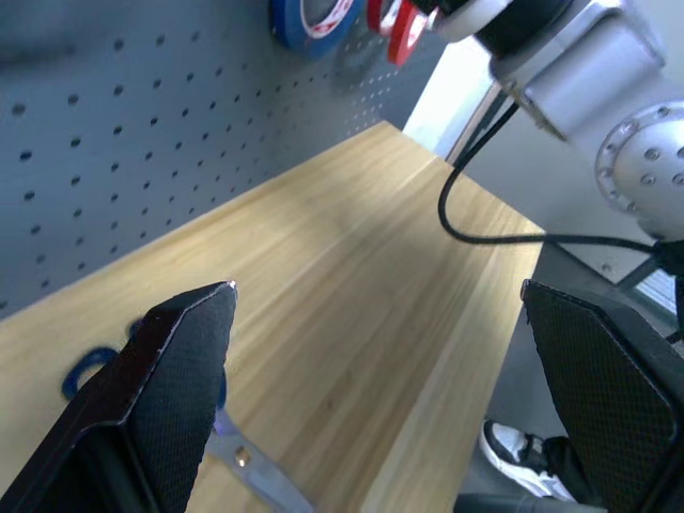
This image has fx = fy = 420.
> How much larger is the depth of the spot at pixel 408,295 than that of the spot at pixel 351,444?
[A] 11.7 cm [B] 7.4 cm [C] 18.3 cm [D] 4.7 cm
A
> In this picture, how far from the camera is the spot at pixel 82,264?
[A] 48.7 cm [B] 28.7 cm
B
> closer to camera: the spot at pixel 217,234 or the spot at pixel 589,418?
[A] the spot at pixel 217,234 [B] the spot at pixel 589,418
B
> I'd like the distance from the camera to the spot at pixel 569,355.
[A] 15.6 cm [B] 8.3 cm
B
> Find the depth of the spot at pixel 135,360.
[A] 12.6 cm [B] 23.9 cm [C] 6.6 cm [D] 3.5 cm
C
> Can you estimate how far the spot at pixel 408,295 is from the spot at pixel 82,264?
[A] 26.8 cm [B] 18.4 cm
A
